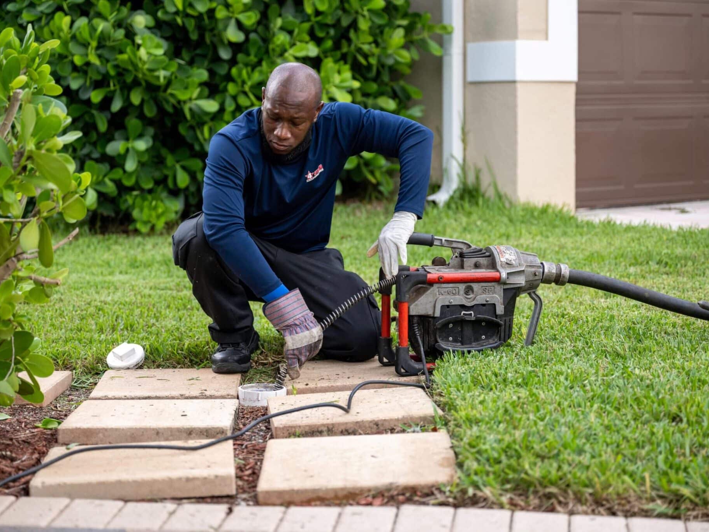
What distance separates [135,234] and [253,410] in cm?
395

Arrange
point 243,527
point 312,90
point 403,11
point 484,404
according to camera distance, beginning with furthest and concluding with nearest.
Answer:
point 403,11, point 312,90, point 484,404, point 243,527

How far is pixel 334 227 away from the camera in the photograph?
660cm

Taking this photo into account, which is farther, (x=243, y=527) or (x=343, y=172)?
(x=343, y=172)

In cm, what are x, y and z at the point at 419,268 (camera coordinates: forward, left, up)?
(324, -24, -1)

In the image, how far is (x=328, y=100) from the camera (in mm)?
6463

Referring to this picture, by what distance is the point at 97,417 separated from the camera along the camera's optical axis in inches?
112

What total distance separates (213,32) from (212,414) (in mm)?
4194

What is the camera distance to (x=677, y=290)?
4482 mm

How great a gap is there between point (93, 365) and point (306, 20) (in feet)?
12.6

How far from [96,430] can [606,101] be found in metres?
6.15

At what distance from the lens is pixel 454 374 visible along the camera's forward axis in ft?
9.86

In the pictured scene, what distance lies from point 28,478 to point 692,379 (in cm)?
204

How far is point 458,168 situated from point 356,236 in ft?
4.98

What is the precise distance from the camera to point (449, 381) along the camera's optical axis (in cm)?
294

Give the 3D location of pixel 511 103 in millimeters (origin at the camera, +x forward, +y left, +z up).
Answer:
(6896, -1225, 1266)

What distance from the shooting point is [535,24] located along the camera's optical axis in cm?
681

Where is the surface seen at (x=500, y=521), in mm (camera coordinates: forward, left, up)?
(2115, -348, -610)

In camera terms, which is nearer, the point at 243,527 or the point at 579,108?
the point at 243,527

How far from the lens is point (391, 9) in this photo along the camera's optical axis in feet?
23.1

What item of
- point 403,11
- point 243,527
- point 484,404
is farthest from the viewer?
point 403,11

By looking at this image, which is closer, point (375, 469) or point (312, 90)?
point (375, 469)

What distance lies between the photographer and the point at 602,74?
25.2ft
